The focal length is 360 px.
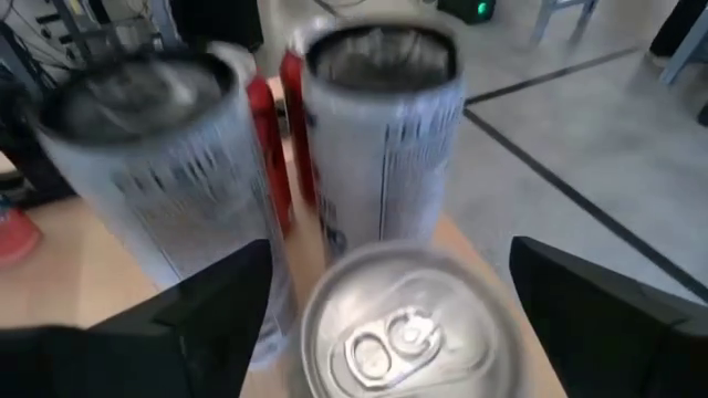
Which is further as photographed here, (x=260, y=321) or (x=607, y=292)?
(x=260, y=321)

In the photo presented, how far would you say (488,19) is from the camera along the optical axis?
2.998 meters

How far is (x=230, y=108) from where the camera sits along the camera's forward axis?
10.1cm

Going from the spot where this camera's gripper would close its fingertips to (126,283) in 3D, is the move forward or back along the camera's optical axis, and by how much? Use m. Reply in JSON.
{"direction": "forward", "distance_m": 0.285}

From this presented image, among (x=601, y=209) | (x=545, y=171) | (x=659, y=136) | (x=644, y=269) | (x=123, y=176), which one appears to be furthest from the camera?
(x=659, y=136)

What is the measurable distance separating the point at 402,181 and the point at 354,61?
0.146 ft

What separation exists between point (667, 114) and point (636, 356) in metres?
2.698

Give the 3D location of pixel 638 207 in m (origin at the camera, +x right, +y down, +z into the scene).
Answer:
(1.241, 0.032, 1.558)

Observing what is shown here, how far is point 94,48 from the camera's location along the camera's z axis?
2240 mm

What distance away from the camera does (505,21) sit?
9.763 ft

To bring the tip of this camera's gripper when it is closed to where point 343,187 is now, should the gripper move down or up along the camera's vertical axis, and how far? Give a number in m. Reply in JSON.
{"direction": "up", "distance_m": 0.023}

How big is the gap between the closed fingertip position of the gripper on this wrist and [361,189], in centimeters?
3.0

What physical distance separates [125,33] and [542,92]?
268.2cm

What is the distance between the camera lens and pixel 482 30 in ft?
9.393

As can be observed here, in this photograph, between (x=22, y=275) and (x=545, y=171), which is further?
(x=545, y=171)

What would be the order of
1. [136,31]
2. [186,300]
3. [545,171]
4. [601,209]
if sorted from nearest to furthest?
1. [186,300]
2. [601,209]
3. [545,171]
4. [136,31]

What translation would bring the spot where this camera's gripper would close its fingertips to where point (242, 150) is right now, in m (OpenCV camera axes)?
(-0.045, -0.034, 0.002)

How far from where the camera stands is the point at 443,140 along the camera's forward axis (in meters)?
0.121

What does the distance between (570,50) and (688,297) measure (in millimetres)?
2025

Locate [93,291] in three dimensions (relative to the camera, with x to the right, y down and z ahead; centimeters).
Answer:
(-28.2, 9.9, 38.7)

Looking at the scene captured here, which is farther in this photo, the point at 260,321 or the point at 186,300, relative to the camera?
the point at 260,321

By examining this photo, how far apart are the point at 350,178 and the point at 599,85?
9.027 feet

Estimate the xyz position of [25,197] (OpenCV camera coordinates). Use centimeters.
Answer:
(-42.5, -0.3, 46.4)

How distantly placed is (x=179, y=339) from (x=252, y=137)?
7.2cm

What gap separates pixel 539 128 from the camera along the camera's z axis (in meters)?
1.957

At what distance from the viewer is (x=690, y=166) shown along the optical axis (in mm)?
1740

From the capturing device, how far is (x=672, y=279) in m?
1.308
